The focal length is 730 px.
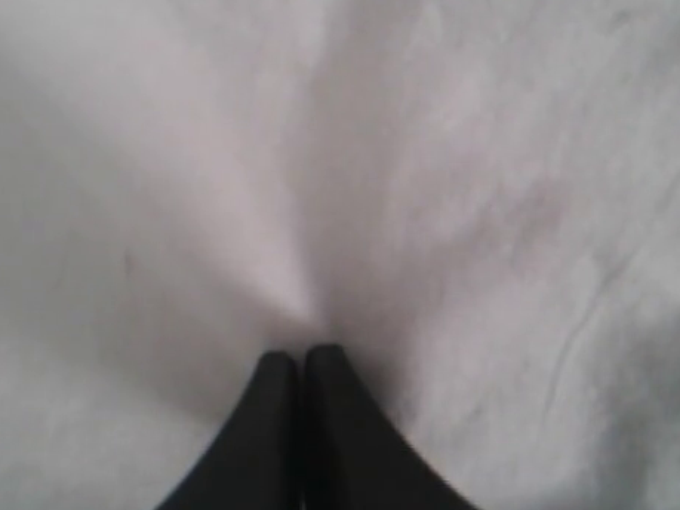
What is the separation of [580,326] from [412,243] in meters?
0.026

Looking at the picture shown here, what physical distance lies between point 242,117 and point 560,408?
6.2 centimetres

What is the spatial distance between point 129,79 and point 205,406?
2.09 inches

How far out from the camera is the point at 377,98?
105mm

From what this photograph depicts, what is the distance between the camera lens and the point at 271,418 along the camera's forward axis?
0.095 m

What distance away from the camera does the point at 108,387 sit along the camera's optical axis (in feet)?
0.389

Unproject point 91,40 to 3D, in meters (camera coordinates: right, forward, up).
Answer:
(-0.038, 0.109, 0.033)

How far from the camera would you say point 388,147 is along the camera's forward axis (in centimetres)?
10.6

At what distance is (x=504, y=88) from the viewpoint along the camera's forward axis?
0.102 m

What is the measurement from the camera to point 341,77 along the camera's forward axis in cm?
10.5

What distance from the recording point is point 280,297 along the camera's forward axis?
11.3 centimetres

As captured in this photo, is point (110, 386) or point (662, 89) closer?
point (662, 89)

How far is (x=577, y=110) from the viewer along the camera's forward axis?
0.100 meters

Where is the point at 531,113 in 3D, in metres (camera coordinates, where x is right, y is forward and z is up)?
(0.026, 0.101, 0.020)

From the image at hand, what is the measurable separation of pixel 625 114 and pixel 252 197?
2.11 inches

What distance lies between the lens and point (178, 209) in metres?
0.112

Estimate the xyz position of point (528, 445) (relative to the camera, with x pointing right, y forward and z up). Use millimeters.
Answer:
(27, 109, -27)

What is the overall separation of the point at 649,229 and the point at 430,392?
0.038m

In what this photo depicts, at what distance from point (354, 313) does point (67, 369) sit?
48mm

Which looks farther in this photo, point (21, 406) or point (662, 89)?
point (21, 406)
